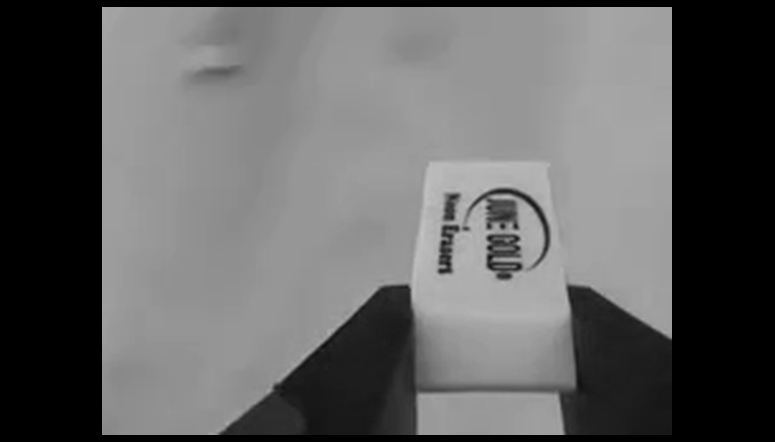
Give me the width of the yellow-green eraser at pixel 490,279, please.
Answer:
0.8 in
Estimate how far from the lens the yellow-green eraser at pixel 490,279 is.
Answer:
4.1 in
